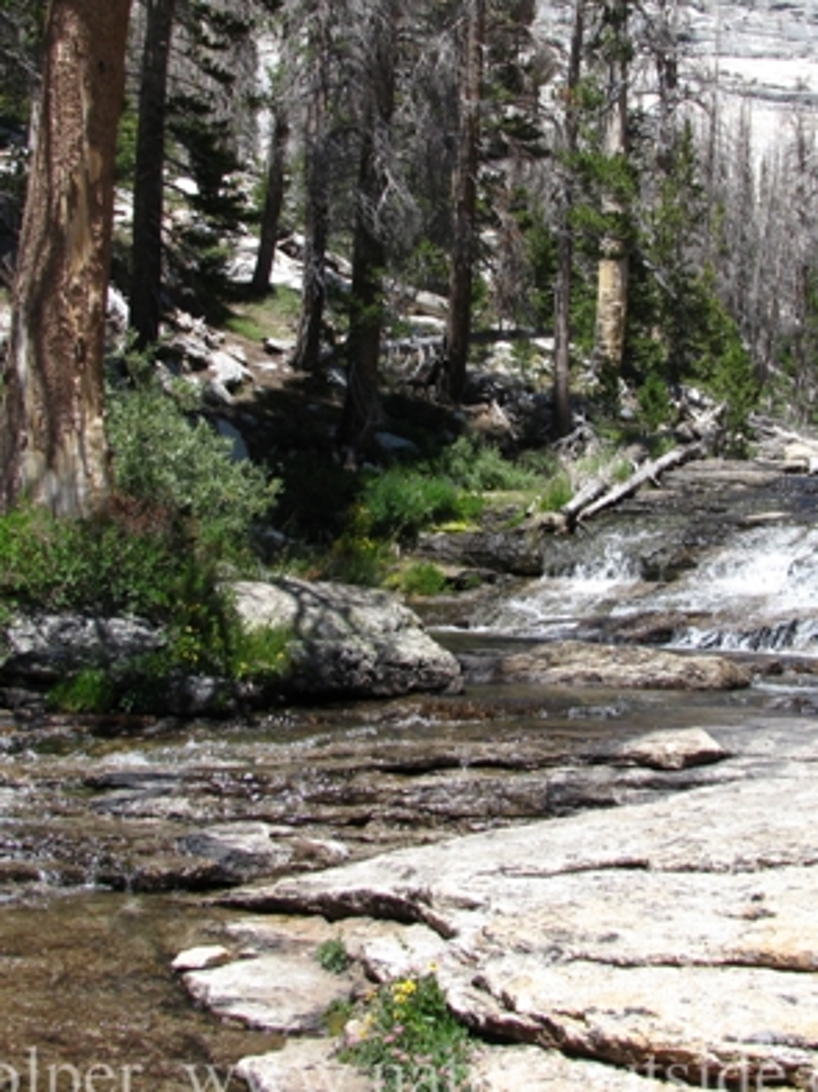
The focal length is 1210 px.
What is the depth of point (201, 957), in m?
4.793
